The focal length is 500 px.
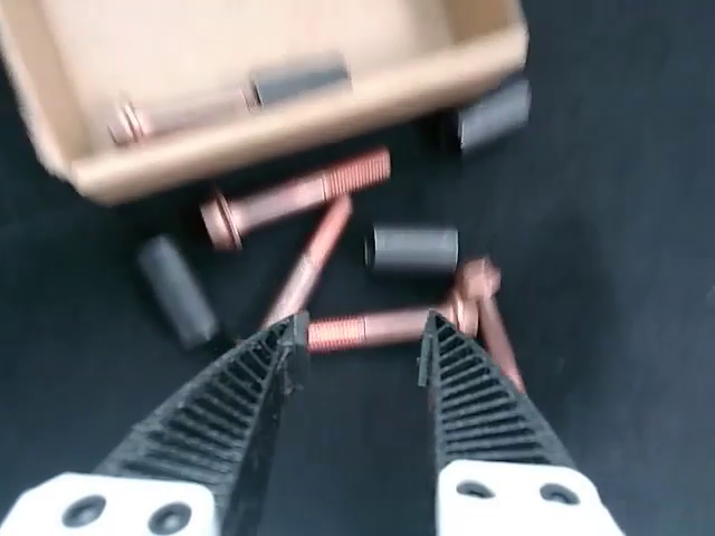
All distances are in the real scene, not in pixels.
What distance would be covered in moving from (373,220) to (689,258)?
14.3 cm

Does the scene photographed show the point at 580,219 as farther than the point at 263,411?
Yes

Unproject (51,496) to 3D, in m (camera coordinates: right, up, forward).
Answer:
(-0.046, -0.034, 0.075)

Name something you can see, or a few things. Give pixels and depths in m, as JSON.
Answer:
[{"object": "copper bolt", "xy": [379, 326], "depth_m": 0.193}, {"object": "sleeve", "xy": [299, 80], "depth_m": 0.194}]

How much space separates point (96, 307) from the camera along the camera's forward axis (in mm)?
174

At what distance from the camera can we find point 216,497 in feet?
0.261

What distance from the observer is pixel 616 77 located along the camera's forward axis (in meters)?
0.230

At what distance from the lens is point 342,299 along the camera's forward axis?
19.4 centimetres

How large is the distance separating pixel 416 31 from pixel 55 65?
5.38 inches

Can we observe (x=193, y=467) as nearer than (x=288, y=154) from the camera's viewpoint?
Yes

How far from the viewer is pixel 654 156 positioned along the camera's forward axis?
0.746 ft

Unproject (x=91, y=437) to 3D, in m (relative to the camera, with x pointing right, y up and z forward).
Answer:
(-0.090, -0.057, 0.169)

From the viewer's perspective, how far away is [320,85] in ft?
0.641

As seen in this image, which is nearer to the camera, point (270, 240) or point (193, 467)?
point (193, 467)

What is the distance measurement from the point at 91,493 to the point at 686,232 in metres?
0.243

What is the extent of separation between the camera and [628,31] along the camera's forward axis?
236 millimetres

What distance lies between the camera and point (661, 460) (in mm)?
211

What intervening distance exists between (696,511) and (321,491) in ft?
0.525
